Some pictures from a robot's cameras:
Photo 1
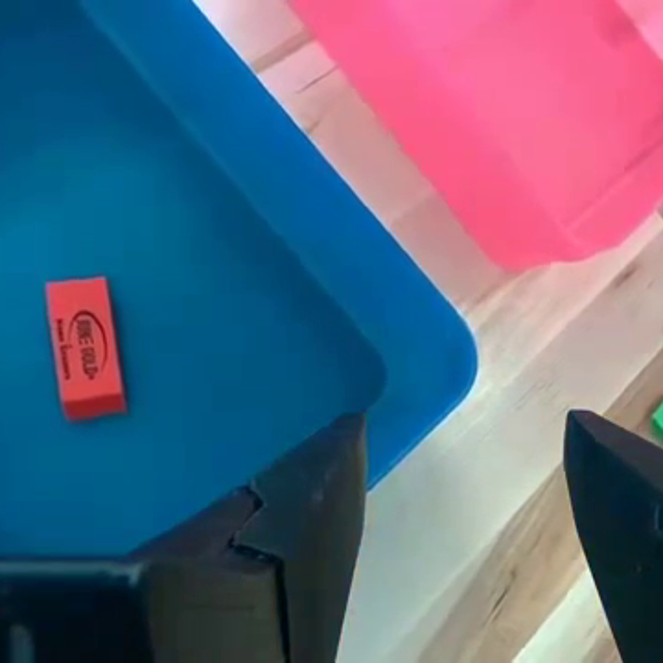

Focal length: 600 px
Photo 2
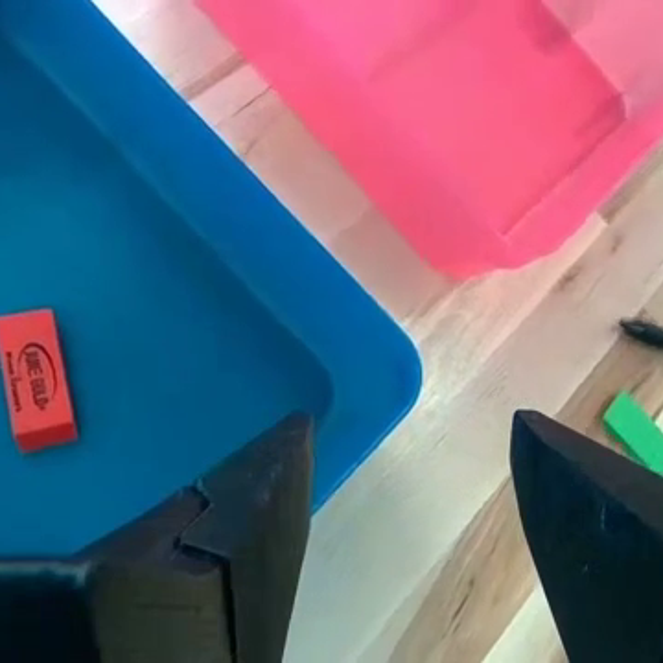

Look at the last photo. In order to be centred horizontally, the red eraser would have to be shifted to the right.
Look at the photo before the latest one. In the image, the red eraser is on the left.
